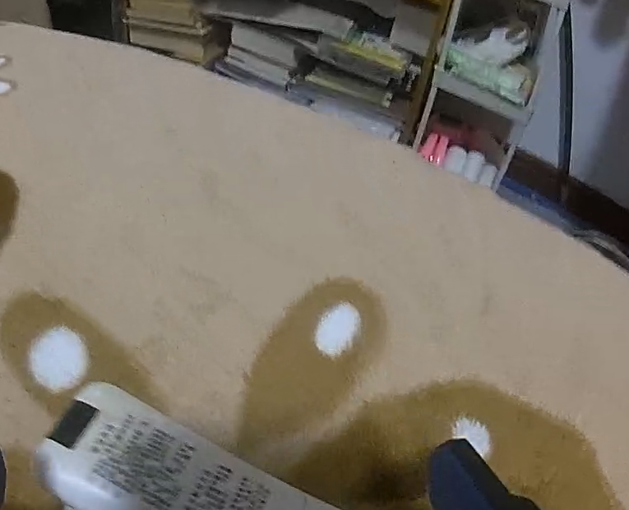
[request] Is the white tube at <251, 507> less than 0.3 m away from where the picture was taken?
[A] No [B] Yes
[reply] B
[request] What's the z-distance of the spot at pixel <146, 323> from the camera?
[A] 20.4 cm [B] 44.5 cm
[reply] A
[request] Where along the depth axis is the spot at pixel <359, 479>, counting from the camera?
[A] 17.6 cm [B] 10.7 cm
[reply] A
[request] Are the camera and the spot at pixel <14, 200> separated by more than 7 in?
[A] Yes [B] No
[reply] A
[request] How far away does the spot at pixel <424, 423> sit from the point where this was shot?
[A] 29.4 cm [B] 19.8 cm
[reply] B
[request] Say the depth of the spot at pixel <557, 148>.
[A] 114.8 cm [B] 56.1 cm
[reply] A
